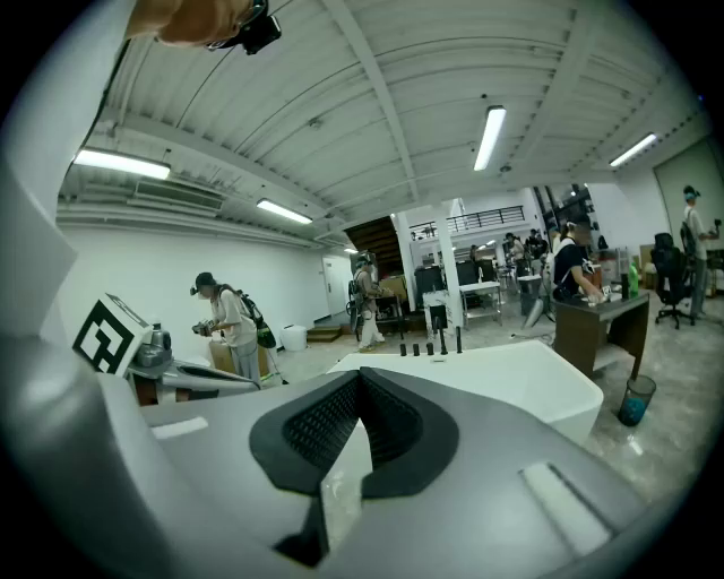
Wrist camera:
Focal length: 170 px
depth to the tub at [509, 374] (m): 0.856
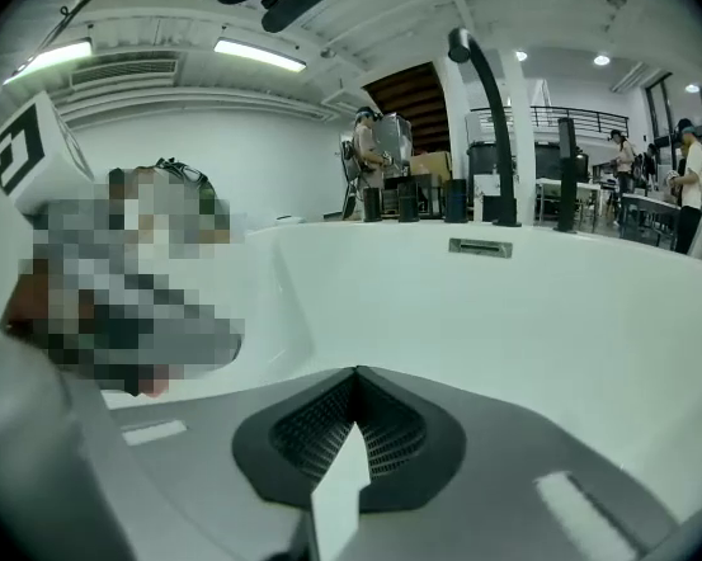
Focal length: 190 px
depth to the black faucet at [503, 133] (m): 0.222
